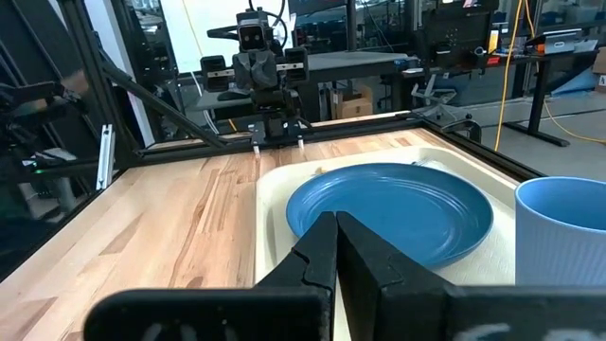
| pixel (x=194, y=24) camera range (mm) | 2910 |
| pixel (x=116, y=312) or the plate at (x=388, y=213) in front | pixel (x=116, y=312) |
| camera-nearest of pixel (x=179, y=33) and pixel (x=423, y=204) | pixel (x=423, y=204) |
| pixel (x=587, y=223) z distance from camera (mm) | 248 |
